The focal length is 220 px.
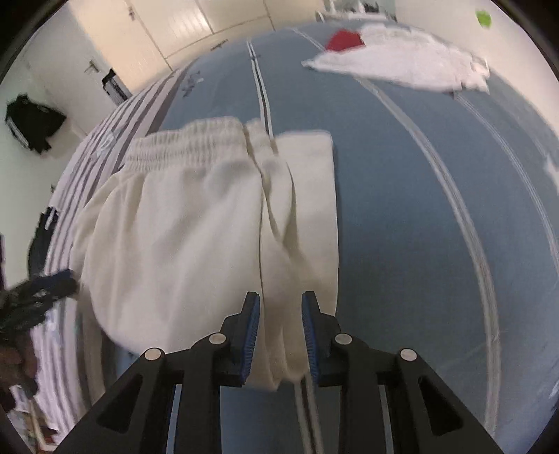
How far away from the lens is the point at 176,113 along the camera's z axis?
0.339 m

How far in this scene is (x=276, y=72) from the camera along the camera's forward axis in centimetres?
30.6

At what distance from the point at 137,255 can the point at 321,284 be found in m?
0.168

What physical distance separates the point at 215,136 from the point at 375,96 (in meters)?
0.214

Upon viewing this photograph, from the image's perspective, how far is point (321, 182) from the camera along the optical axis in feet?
0.600

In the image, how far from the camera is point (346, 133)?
0.697ft

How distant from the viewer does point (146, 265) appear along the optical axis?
0.168 m

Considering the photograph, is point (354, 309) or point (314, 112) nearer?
point (354, 309)

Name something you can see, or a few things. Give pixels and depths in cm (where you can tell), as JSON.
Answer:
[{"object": "white garment", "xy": [398, 66]}, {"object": "bed cover", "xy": [401, 195], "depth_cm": 17.4}]

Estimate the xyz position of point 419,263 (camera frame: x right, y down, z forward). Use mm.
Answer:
(116, 20, 150)

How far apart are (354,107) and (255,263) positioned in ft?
0.752

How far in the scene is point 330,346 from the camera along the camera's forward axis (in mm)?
75

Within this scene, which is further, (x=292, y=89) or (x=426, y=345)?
(x=292, y=89)

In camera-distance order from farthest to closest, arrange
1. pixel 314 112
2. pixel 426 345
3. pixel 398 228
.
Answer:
1. pixel 314 112
2. pixel 398 228
3. pixel 426 345

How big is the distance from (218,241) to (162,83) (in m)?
0.723

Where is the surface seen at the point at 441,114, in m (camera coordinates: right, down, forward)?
(0.209, -0.161, 0.182)

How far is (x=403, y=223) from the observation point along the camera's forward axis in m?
0.165

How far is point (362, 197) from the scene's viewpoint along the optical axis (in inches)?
7.18
